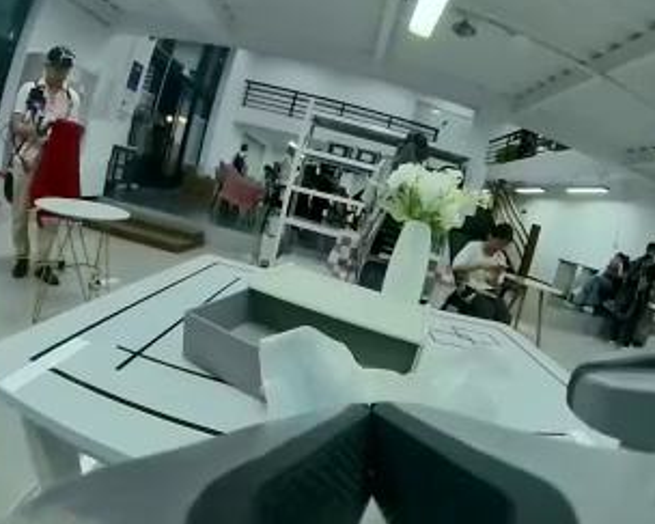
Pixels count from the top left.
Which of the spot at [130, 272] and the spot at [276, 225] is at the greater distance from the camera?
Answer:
the spot at [276, 225]
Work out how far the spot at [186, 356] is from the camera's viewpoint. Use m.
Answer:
0.4 meters
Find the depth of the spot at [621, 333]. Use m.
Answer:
3.4 meters
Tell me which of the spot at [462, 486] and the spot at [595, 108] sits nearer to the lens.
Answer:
the spot at [462, 486]
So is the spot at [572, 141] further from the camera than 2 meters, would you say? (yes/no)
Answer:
yes
